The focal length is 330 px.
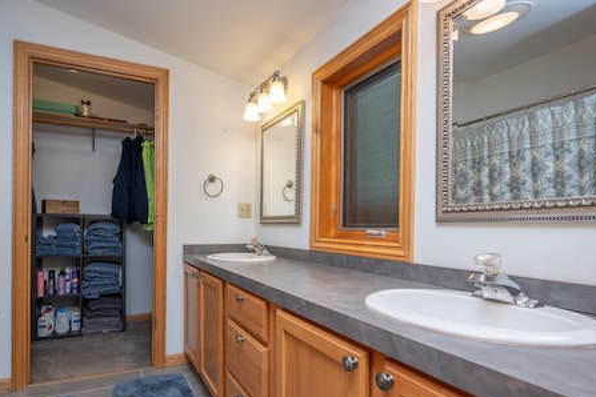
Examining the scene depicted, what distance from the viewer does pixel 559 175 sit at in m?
0.95

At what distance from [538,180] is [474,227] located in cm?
20

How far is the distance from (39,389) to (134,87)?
7.88 ft

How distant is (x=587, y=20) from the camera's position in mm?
945

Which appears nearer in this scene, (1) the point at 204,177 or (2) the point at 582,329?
(2) the point at 582,329

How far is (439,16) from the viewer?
4.10 feet

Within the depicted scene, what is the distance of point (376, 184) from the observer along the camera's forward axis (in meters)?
1.61

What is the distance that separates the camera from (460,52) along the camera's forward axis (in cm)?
118

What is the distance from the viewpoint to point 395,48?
1540 millimetres

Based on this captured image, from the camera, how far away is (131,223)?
2854 millimetres

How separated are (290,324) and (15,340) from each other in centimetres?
182

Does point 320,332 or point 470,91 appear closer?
point 320,332

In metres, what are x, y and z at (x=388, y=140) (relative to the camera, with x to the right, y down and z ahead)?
(0.39, -0.25, 1.57)

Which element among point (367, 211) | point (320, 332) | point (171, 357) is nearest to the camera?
point (320, 332)

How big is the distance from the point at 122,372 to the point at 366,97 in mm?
2212

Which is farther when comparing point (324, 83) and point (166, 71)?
point (166, 71)

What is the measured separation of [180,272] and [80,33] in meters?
1.65

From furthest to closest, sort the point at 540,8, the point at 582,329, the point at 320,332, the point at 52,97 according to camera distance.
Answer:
the point at 52,97, the point at 540,8, the point at 320,332, the point at 582,329

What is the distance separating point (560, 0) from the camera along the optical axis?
0.99 metres

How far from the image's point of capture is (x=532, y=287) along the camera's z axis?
916 mm

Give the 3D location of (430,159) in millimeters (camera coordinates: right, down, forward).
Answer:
(442, -126, 1237)

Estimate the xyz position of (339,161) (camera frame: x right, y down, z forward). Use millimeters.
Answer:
(202, -183, 1835)

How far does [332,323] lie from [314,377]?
0.64ft
